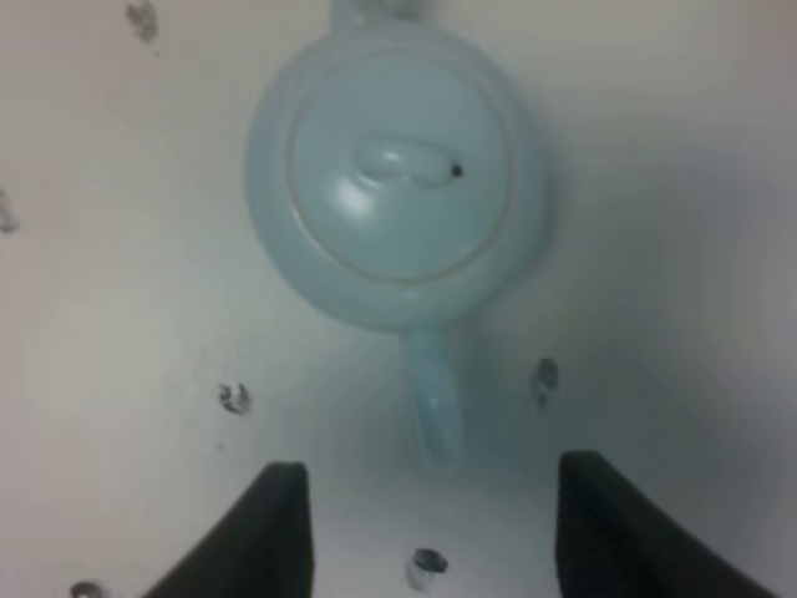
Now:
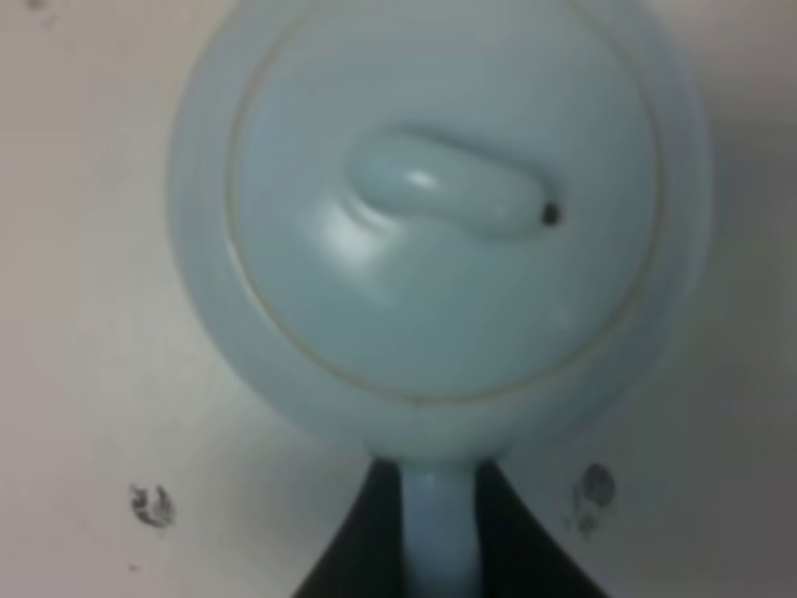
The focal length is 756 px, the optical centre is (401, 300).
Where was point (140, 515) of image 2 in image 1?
[225, 405]
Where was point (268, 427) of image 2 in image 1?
[317, 338]
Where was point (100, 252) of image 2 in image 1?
[194, 213]
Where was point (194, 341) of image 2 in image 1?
[264, 277]
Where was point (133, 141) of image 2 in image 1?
[220, 134]
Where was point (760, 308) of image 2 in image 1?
[648, 251]
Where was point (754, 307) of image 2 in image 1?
[644, 250]
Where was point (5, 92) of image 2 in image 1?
[126, 98]
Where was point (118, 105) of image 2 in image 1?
[210, 109]
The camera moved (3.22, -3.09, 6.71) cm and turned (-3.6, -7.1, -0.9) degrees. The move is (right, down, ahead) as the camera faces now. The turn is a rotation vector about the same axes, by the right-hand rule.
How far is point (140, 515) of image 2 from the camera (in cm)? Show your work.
Match in image 1: (225, 405)
Lens distortion: small
Corrected for the turn = (225, 405) rotated by (3.6, 7.1, 0.9) degrees = (321, 353)
Parallax in x = 321 - 140 = 181 px
Pixels from centre = 321 - 401 = -80 px
Depth = (focal length × move right - pixels from centre × move ahead) / parallax = (756 × 3.22 - (-80) × 6.71) / 181 = (2434.32 - (-536.8)) / 181 = 2971.12 / 181 = 16.4 cm
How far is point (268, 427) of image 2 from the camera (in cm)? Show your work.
Match in image 1: (317, 338)
Lens distortion: small
Corrected for the turn = (317, 338) rotated by (3.6, 7.1, 0.9) degrees = (411, 290)
Parallax in x = 411 - 268 = 143 px
Pixels from centre = 411 - 401 = 10 px
Depth = (focal length × move right - pixels from centre × move ahead) / parallax = (756 × 3.22 - 10 × 6.71) / 143 = (2434.32 - 67.1) / 143 = 2367.22 / 143 = 16.6 cm
